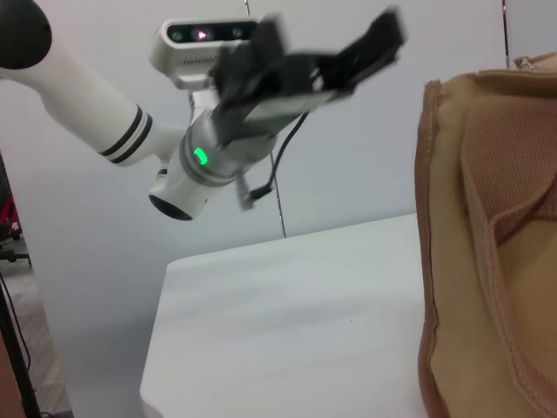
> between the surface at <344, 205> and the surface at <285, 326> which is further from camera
I think the surface at <344, 205>.
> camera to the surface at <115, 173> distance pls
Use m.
Looks like 0.802 m.
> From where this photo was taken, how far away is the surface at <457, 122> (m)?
I'd say 0.291 m.
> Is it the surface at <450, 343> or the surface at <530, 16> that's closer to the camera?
The surface at <450, 343>.
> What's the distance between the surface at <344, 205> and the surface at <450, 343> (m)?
I get 0.563 m.
